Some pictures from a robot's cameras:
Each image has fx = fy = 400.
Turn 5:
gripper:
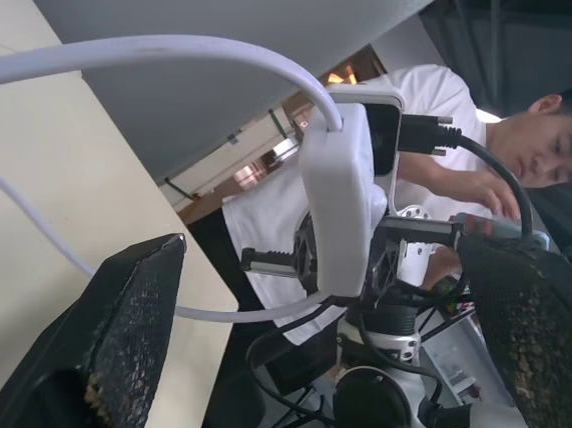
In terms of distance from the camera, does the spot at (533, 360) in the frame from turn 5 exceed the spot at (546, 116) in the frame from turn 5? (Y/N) N
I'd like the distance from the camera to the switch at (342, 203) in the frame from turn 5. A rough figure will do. 0.09 m
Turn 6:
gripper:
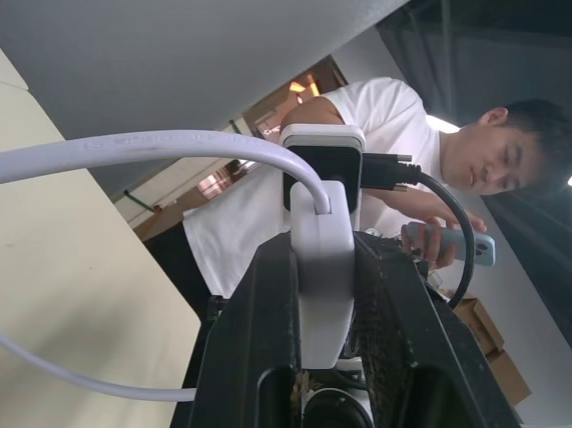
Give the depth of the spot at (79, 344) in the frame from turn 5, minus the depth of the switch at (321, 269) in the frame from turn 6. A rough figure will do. -0.03 m
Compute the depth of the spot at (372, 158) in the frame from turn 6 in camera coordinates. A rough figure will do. 0.20 m
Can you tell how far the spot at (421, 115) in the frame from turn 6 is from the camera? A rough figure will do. 0.86 m
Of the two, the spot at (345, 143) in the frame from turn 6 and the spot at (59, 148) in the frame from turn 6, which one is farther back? the spot at (345, 143) in the frame from turn 6
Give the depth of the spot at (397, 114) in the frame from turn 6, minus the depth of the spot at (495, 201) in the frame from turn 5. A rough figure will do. 0.25 m
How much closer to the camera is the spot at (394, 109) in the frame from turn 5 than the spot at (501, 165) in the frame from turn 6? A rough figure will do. 0.62 m
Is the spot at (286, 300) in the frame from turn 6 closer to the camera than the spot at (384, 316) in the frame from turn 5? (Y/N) Y
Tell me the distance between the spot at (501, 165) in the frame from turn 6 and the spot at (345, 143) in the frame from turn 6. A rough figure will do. 0.76 m
